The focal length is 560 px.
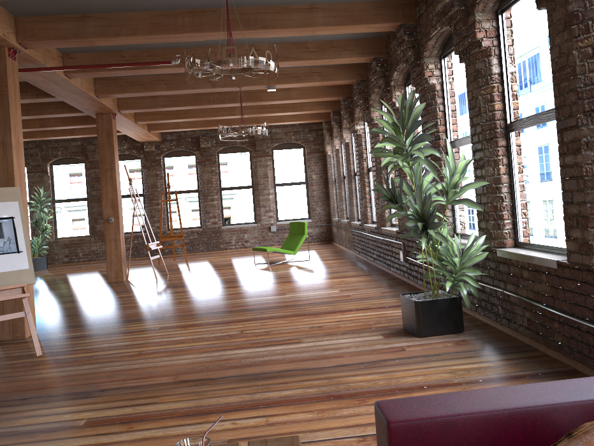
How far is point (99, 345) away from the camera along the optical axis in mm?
5465

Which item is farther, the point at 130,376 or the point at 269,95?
the point at 269,95

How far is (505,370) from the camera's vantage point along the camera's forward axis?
3765mm

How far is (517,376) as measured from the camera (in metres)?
3.63

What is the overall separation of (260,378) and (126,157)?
40.5 ft

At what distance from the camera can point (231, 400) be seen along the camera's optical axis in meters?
3.64

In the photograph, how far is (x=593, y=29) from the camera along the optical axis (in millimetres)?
3255

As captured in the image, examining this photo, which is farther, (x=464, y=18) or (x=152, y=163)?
(x=152, y=163)

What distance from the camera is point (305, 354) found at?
15.0 feet

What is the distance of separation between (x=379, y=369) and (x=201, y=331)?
2290 mm

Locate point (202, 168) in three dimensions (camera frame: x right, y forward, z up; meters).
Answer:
(-2.56, 15.25, 1.47)

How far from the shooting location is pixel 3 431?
3.43 meters

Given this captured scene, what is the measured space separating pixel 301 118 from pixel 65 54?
688cm

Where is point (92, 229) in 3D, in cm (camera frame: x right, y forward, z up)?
(-544, 1514, -16)

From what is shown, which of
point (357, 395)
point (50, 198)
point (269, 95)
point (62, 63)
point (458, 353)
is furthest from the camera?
point (50, 198)

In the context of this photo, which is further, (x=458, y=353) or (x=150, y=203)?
(x=150, y=203)

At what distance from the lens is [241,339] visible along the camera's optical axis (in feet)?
17.1

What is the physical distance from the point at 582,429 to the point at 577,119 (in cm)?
249

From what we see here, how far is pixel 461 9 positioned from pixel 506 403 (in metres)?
4.03

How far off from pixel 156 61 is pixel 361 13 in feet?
8.39

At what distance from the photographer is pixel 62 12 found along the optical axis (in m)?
5.88

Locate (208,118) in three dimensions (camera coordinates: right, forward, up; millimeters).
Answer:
(-1909, 12061, 2232)

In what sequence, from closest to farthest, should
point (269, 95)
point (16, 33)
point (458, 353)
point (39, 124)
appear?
point (458, 353) < point (16, 33) < point (269, 95) < point (39, 124)
